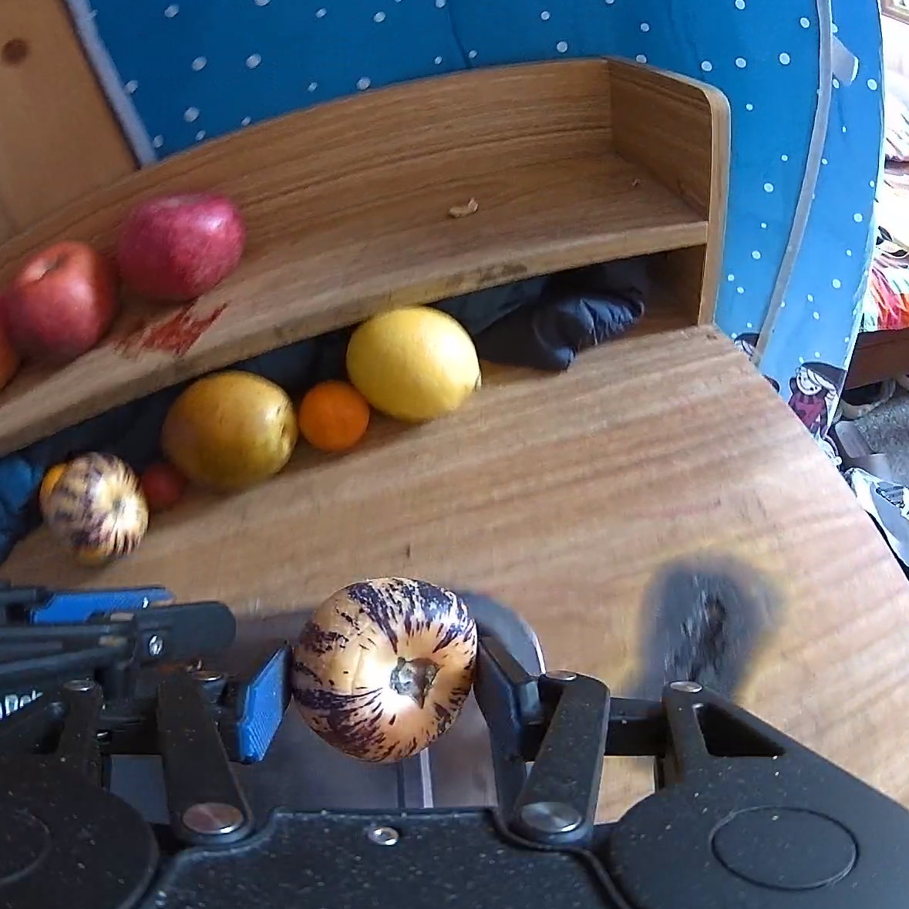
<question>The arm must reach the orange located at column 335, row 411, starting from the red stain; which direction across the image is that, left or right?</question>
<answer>right</answer>
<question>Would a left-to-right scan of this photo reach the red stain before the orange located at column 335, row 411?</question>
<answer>yes</answer>
